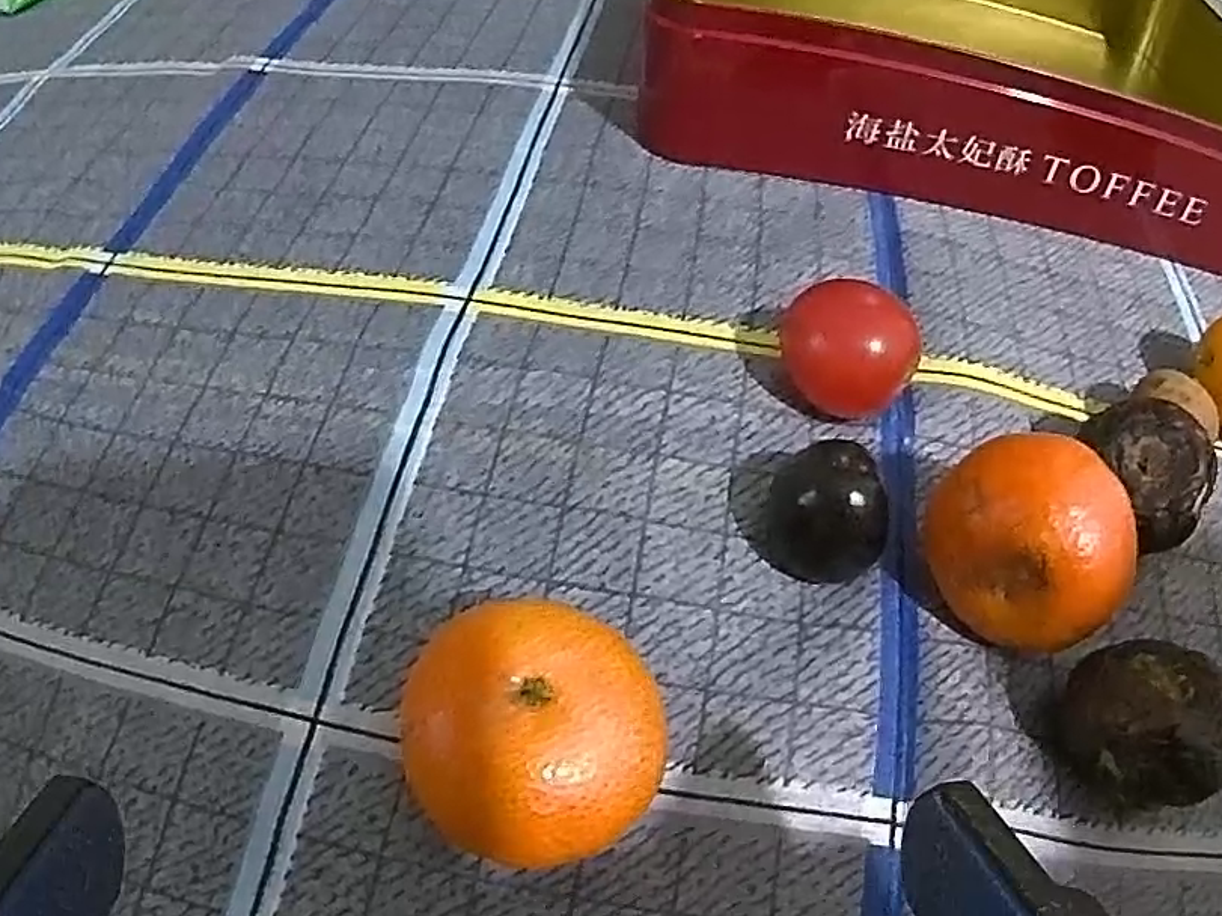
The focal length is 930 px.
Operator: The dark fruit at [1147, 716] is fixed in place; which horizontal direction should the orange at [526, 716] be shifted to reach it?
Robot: right
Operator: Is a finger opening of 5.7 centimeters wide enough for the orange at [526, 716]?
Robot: yes
